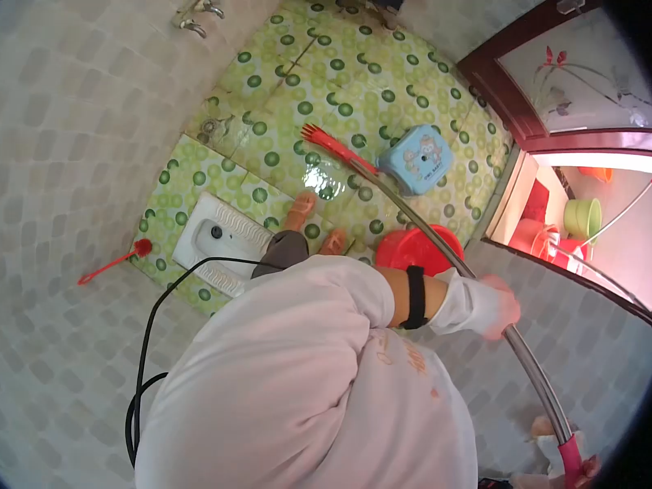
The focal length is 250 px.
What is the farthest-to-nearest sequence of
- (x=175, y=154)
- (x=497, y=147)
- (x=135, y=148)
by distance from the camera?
(x=497, y=147) → (x=175, y=154) → (x=135, y=148)

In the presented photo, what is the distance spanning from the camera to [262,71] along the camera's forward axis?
101.1 centimetres

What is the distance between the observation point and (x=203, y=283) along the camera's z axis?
4.071ft

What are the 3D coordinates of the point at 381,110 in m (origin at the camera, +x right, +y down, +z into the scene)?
(0.299, -0.668, 1.112)

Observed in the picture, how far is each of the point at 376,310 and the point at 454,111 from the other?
1.38 m

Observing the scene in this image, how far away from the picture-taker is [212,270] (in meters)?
1.24

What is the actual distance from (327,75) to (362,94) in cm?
19.9

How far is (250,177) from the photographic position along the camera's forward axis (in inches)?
44.92

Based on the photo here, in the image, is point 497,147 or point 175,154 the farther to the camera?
point 497,147

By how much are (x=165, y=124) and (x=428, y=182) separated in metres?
1.23

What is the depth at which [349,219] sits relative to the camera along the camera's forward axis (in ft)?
3.98

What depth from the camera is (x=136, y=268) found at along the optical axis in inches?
45.14

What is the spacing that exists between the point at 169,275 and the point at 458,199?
1.67 meters

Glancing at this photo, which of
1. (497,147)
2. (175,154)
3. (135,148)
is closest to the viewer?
(135,148)

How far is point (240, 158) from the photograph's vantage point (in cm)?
111.4

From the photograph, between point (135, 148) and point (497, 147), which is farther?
point (497, 147)

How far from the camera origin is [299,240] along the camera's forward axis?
761mm

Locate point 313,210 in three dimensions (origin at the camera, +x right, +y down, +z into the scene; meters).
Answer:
(-0.060, -0.160, 1.160)

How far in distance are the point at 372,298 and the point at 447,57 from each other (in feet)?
4.93

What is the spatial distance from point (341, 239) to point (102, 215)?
3.695ft

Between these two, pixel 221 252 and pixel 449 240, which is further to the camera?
pixel 221 252

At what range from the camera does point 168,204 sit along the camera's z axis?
1116mm

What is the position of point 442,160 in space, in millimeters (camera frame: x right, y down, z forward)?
(544, -375, 1007)
